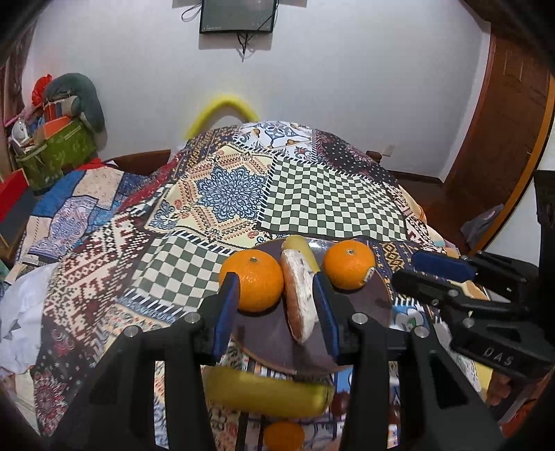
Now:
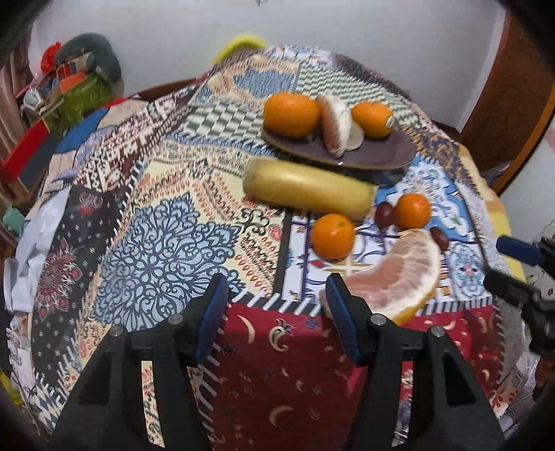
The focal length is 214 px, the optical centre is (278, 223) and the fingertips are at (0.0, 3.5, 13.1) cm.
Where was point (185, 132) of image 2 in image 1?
[138, 295]
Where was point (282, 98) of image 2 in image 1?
[242, 262]
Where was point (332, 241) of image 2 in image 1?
[281, 446]
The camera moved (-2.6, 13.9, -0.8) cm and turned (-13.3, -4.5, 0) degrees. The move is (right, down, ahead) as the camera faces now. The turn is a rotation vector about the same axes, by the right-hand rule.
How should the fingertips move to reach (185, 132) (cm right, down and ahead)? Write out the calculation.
Same point in image 1: (138, 295)
Lens distortion: too large to triangulate
Estimated depth ≈ 21.9 cm
Right of the camera ≈ -11.0 cm
Down from the camera ≈ -10.9 cm
Offset = (right, down, depth) - fingertips = (-11.0, -10.9, 21.9) - (0.0, 3.5, 13.1) = (-11.0, -14.4, 8.8) cm
Would the fingertips close on that exact spot? no
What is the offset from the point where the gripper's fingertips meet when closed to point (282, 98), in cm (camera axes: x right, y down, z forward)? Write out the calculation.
Same point in image 1: (242, 262)
Lens distortion: too large to triangulate
Estimated depth ≈ 20.9 cm
Right of the camera ≈ 0.4 cm
Down from the camera ≈ -14.0 cm
Offset = (right, down, depth) - fingertips = (0.4, -14.0, 20.9) - (0.0, 3.5, 13.1) = (0.4, -17.5, 7.8) cm
Would the fingertips close on that exact spot? no
